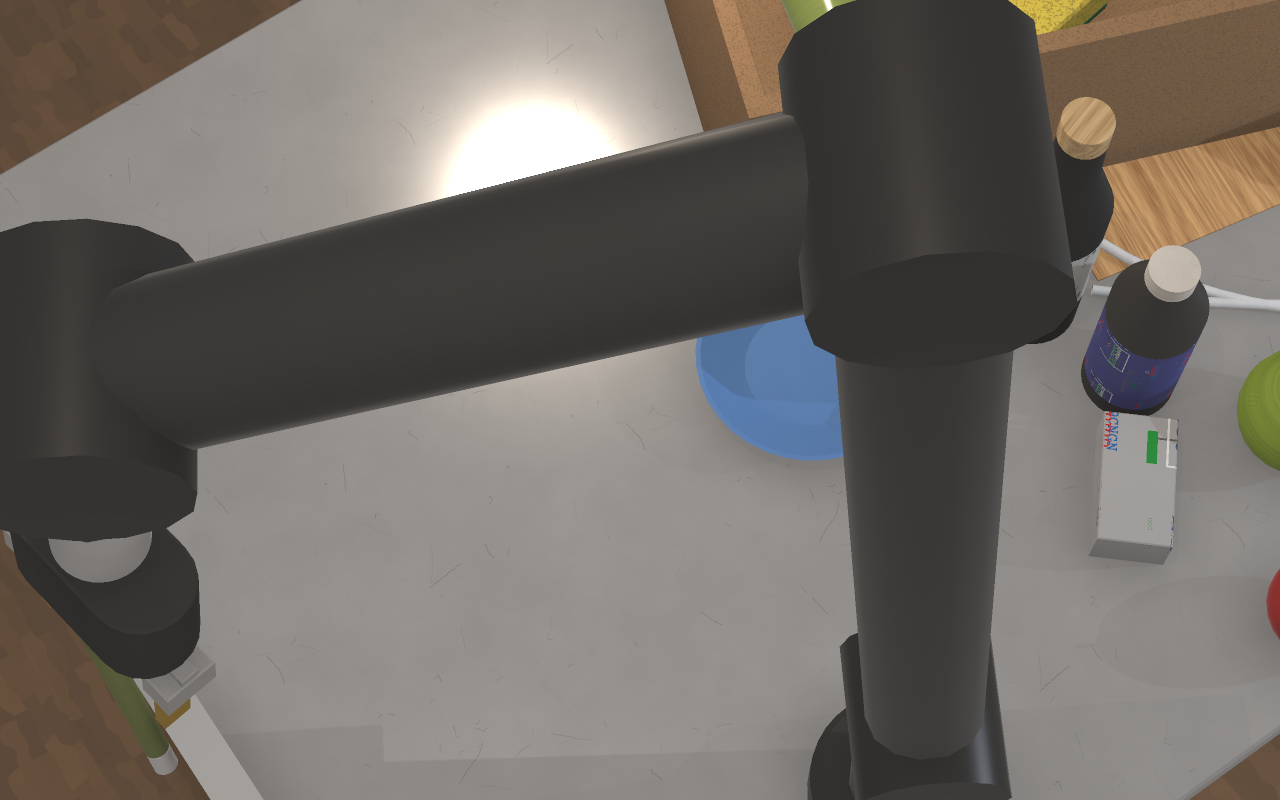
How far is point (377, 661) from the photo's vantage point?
1498mm

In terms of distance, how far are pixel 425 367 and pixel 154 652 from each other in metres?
0.268

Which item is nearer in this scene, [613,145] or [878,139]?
[878,139]

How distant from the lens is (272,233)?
161.1 centimetres

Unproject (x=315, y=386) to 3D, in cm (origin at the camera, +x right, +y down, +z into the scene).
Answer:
(-10.6, -0.4, 81.8)

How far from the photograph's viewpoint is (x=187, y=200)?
1620mm

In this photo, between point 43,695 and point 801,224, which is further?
point 43,695

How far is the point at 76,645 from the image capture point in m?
2.473

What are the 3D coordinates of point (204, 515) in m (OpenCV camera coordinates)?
(-0.267, 0.071, 1.535)

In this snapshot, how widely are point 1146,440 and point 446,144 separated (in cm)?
48.8

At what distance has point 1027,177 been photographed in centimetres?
72.5

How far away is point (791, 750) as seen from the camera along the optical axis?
4.844ft

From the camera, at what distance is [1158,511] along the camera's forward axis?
1.500 metres

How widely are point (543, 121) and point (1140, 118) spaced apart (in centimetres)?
38.4

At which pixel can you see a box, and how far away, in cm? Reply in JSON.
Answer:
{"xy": [1134, 488], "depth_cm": 150.6}

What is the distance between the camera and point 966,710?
3.990 feet

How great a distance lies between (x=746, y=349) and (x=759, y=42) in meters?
0.223

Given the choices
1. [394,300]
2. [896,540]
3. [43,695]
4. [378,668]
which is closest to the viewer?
[394,300]
